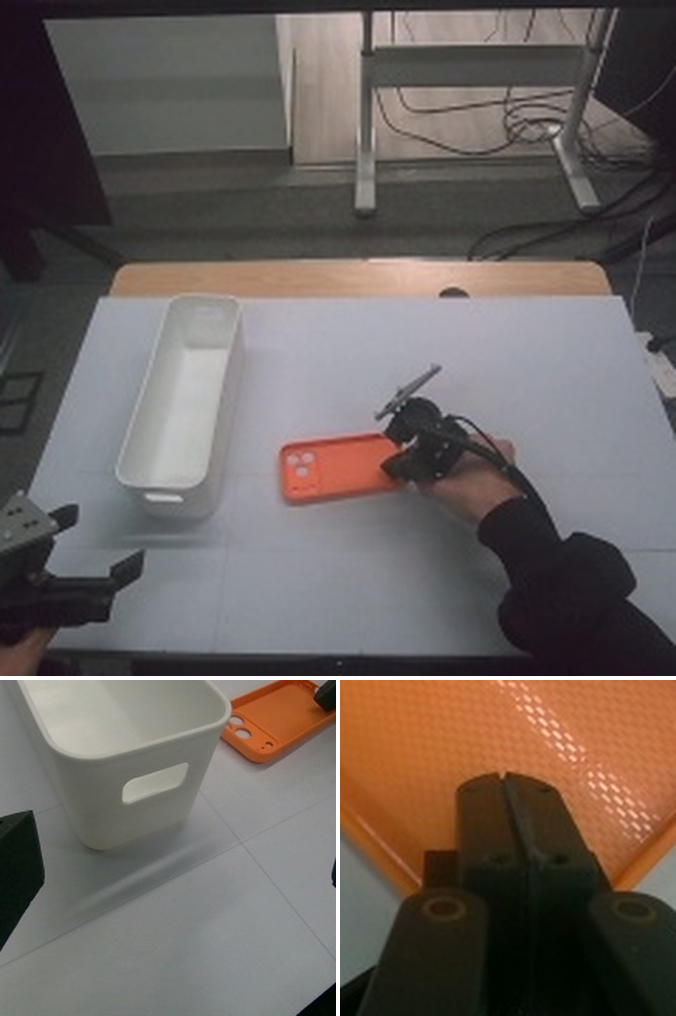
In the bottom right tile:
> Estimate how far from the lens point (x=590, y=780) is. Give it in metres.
0.115 m
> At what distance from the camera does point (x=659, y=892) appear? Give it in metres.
0.115 m
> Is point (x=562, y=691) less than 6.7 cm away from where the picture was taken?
nope
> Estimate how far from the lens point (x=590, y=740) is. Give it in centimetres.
11.6 cm
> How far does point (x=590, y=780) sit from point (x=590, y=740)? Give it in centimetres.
0.9 cm
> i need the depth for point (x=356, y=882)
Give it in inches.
4.5 in
